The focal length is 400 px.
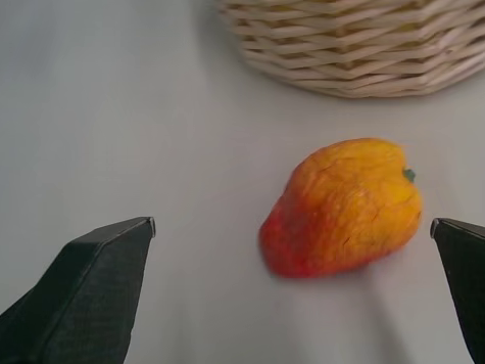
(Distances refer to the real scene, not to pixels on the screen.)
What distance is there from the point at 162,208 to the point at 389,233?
0.420 ft

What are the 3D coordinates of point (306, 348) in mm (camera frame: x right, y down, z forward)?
(27, 69, 163)

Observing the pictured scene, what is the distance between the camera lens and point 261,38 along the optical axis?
0.211 meters

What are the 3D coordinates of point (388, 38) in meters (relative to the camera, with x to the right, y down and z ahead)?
(0.065, -0.064, 0.177)

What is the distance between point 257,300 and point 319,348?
0.035 m

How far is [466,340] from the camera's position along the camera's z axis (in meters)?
0.082

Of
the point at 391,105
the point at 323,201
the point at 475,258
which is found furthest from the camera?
the point at 391,105

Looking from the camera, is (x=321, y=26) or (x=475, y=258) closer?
(x=475, y=258)

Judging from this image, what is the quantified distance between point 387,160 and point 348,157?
16 mm

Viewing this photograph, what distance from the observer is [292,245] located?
0.517ft

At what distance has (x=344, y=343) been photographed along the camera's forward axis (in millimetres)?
159

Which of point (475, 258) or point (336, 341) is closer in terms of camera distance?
point (475, 258)

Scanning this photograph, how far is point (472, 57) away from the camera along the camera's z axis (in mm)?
188

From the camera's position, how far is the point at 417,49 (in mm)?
180

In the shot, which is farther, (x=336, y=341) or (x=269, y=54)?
(x=269, y=54)

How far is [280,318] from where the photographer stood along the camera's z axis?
6.83 inches

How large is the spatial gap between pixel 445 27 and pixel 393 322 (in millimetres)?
128

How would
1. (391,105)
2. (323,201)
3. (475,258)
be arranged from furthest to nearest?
(391,105) → (323,201) → (475,258)

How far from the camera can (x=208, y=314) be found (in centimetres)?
18.5

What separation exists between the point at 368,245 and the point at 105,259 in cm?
10.1

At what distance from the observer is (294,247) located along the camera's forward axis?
6.18 inches

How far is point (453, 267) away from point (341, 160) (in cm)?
7.0

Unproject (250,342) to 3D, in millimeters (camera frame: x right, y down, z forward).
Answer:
(4, 70, 172)
